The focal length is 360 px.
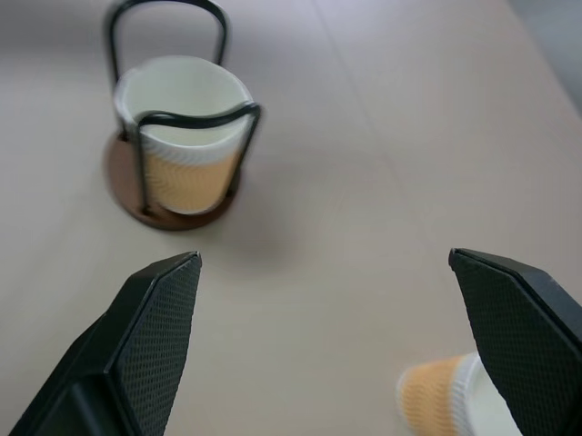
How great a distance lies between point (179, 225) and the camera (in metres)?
0.261

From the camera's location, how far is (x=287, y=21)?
0.389 m

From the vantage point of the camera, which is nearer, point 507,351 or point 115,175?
point 507,351

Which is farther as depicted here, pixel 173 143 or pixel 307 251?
pixel 307 251

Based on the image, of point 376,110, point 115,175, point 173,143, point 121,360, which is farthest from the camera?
point 376,110

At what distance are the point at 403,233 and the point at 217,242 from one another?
0.176m

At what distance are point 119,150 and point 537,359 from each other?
0.275m

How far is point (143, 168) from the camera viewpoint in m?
0.205

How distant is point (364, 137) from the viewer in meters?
0.363

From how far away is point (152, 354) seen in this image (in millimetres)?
69

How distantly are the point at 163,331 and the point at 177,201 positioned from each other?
0.576 ft

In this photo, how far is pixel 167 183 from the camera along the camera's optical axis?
0.722 feet

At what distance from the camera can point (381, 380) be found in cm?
27.6

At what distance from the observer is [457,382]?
0.219 metres

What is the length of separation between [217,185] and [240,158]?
24 millimetres

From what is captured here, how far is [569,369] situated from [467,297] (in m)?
0.034

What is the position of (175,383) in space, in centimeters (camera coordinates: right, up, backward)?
(-2.5, -3.8, -8.0)

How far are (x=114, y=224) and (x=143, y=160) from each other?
0.077 metres

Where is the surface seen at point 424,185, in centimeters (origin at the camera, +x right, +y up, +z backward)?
(14.3, 3.3, -36.9)

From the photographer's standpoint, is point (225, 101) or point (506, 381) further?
point (225, 101)

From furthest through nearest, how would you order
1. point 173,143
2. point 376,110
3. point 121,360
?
point 376,110 → point 173,143 → point 121,360

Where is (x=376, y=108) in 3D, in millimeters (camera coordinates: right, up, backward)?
(97, 118, -384)

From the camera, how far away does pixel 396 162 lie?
1.202 feet
